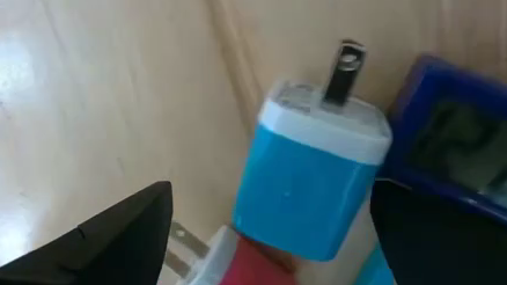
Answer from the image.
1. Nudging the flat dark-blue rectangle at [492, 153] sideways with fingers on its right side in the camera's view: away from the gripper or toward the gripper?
toward the gripper
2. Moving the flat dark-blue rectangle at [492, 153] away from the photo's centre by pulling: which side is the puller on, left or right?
right
